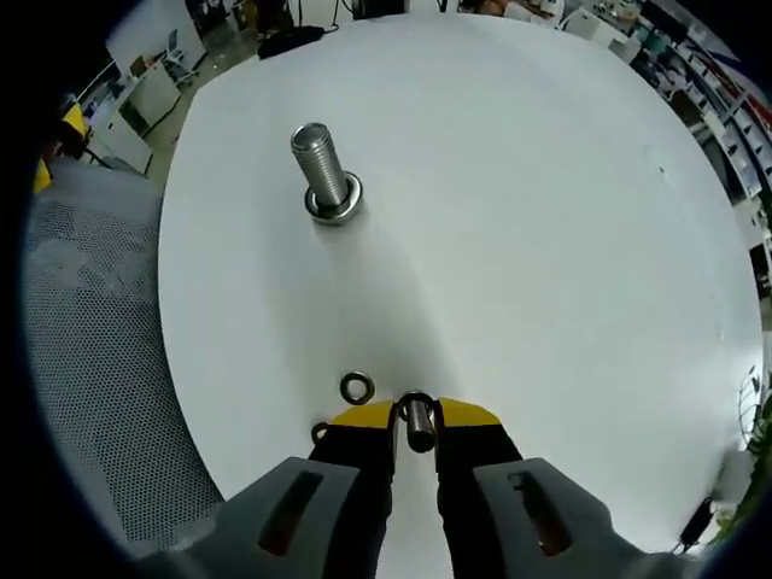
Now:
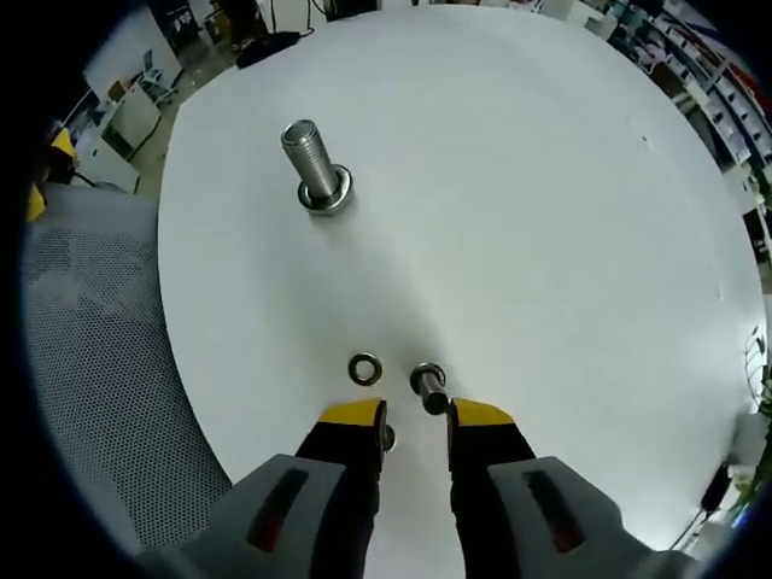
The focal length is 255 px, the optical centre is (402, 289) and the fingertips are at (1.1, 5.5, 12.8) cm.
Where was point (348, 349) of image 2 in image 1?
[341, 366]
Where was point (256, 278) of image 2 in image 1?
[255, 282]
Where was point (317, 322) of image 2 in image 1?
[313, 335]
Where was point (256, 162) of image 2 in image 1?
[266, 160]
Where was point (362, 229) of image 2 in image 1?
[370, 241]
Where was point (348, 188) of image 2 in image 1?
[357, 198]
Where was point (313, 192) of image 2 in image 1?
[320, 199]
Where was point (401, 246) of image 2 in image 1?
[408, 263]
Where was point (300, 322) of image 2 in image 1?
[296, 333]
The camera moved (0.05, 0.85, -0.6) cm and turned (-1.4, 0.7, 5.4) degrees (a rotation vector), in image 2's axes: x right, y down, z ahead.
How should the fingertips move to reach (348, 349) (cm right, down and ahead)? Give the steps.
In image 1: (341, 366)
Lens distortion: too large to triangulate
Depth by eye ~ 14.7 cm
Right of the camera ~ -3.2 cm
Down from the camera ~ 3.6 cm
From the fingertips = (right, down, depth) - fingertips = (-3.2, 3.6, 14.7) - (1.1, 5.5, 12.8) = (-4.3, -1.9, 1.9) cm
Between the fingers? no
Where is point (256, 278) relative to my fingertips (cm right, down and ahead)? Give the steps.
In image 1: (255, 282)
Lens distortion: too large to triangulate
Depth by eye ~ 15.7 cm
Right of the camera ~ -10.2 cm
Down from the camera ~ -0.8 cm
From the fingertips = (right, down, depth) - fingertips = (-10.2, -0.8, 15.7) - (1.1, 5.5, 12.8) = (-11.3, -6.3, 2.9) cm
Between the fingers? no
